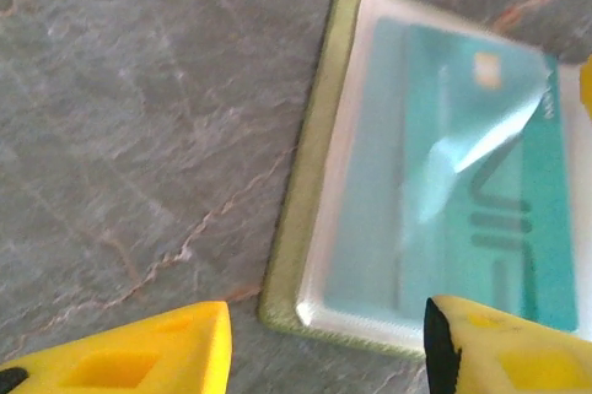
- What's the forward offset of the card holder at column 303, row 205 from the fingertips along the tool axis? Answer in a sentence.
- Depth-wise, along the approach, the card holder at column 303, row 205 lies in front of the fingers by 4.1 centimetres.
